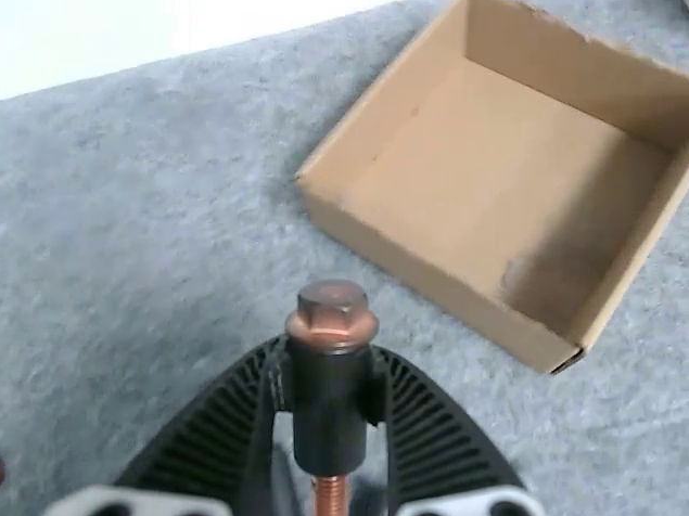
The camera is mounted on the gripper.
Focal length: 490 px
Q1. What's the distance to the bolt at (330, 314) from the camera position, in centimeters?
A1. Maybe 11.1 cm.

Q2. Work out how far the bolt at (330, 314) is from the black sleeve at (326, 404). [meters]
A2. Approximately 0.022 m.

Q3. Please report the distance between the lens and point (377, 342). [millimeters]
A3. It's roughly 254 mm from the lens.

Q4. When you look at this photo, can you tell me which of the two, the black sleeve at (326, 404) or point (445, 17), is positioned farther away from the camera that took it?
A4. Point (445, 17) is further away.

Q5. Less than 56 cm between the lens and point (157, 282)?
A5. Yes

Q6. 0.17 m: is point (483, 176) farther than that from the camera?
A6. Yes

